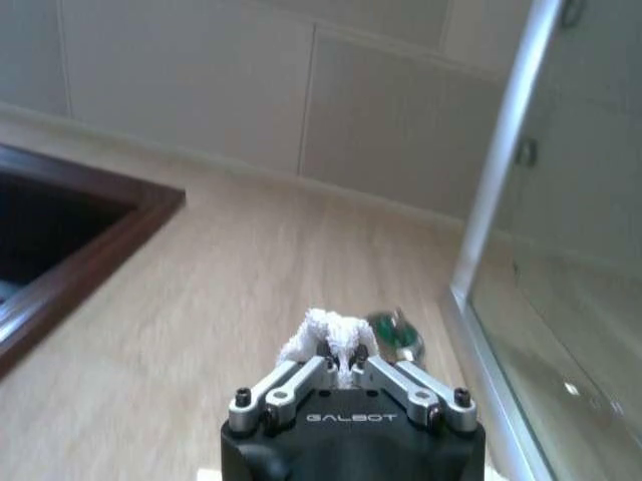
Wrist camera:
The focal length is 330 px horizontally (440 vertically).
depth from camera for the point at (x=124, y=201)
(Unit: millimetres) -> Roughly 598 mm from the viewpoint.
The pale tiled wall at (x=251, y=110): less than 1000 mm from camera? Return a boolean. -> True
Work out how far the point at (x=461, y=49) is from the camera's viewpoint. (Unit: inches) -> Around 29.5 in.
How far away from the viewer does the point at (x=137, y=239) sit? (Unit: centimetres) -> That's 52.9 cm.
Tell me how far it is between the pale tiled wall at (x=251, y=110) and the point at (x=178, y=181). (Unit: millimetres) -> roughly 222 mm
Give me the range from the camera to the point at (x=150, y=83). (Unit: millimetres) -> It's about 813 mm away.
